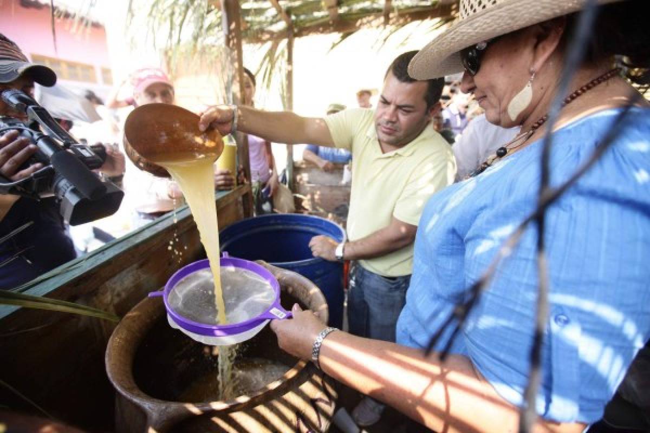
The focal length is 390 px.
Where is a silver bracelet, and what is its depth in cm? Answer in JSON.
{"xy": [319, 344], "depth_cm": 66.6}
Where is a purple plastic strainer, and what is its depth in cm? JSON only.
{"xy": [223, 329], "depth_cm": 75.5}
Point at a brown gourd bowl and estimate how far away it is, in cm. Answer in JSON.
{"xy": [166, 137], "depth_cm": 96.6}
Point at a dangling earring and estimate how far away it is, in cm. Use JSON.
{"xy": [521, 99], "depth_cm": 60.1}
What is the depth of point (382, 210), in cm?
123.9
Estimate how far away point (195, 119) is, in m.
1.007
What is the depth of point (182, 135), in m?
0.987
